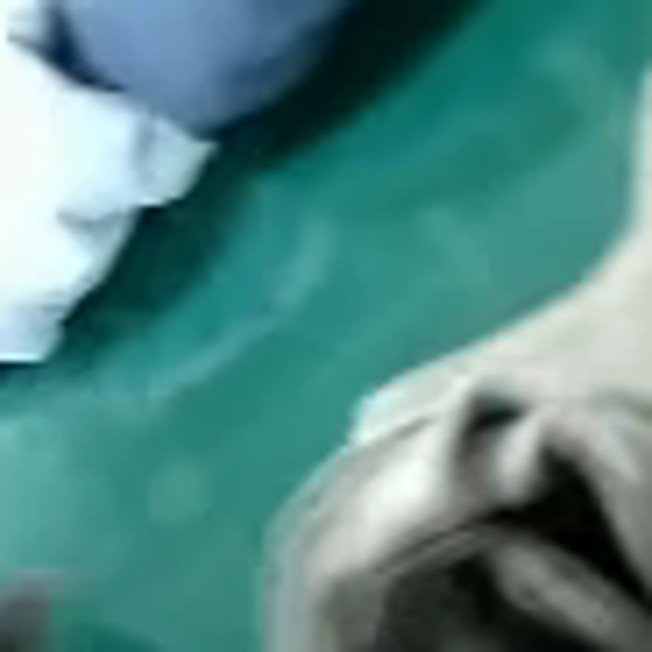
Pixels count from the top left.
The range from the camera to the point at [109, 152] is 46 centimeters.
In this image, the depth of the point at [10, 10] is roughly 46 centimeters.
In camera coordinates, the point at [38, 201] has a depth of 47 centimeters.
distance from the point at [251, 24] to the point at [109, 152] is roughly 6 centimeters
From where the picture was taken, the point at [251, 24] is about 42 centimeters away.
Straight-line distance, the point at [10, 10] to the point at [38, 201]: 6 centimeters.
